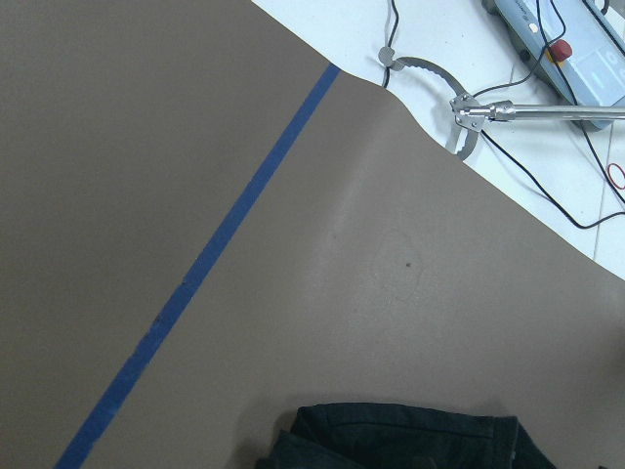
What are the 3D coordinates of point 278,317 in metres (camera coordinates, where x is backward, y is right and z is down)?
(-0.274, -0.021, 0.048)

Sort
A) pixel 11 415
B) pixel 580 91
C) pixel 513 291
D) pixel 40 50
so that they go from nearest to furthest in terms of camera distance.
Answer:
1. pixel 11 415
2. pixel 40 50
3. pixel 513 291
4. pixel 580 91

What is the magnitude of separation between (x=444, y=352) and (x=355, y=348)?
70mm

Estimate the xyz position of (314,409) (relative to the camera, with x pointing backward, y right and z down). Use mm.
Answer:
(-261, 1, 99)

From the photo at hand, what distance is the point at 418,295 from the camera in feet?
1.05

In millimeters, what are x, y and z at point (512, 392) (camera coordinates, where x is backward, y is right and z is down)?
(-326, 143, 112)

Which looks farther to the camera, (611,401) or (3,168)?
(611,401)

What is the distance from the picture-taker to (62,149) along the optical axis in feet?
0.83

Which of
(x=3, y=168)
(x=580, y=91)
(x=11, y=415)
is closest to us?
(x=11, y=415)

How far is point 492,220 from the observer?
37.6 centimetres

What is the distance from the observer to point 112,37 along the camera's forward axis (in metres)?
0.29

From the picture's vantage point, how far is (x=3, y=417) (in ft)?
0.67

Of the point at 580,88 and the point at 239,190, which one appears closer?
the point at 239,190

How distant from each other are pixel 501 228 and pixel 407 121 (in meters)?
0.12

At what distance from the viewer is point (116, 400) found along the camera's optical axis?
225mm

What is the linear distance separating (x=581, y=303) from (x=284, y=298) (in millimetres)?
269

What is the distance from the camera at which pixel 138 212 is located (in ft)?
0.85

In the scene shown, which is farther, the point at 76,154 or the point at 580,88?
the point at 580,88

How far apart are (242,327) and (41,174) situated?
13.8 cm

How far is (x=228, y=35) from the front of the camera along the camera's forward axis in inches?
12.89

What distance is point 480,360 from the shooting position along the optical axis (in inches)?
12.78

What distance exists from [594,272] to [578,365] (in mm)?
93

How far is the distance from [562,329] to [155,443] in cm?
31.5
